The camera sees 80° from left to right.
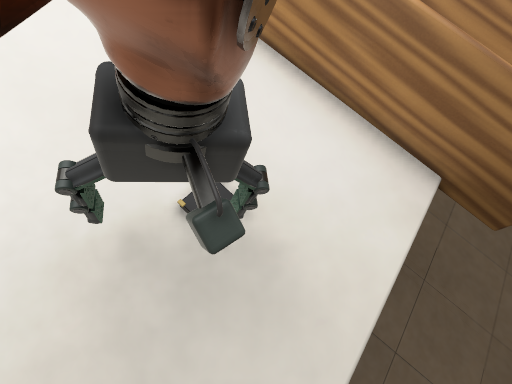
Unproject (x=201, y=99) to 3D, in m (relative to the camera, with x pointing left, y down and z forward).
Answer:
(0.026, -0.044, 0.144)

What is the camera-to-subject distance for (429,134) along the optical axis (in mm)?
515

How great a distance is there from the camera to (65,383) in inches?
11.46

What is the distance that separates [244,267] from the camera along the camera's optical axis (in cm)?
38.6

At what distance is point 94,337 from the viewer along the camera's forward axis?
313 millimetres

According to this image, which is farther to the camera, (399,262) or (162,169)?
(399,262)

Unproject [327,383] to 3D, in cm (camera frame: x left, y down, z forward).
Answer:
(-8.3, 22.2, 35.2)

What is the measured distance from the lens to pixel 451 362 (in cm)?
122.7

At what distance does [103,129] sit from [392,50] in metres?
0.46

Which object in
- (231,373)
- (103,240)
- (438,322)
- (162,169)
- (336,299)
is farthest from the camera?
(438,322)

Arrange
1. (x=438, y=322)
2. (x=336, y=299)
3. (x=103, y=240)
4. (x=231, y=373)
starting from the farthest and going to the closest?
1. (x=438, y=322)
2. (x=336, y=299)
3. (x=103, y=240)
4. (x=231, y=373)

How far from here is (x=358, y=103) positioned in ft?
1.83

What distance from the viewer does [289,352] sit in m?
0.36

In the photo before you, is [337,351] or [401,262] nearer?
[337,351]

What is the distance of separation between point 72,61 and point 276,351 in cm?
49.5

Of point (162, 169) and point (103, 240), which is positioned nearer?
point (162, 169)

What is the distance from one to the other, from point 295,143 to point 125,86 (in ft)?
1.21

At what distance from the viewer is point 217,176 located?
0.727 feet

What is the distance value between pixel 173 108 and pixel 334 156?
393 mm

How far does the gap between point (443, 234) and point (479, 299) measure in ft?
1.05

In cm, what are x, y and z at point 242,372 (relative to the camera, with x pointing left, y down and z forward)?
(1.5, 19.8, 33.4)

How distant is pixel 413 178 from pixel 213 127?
467mm

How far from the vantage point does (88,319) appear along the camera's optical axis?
31.9 centimetres
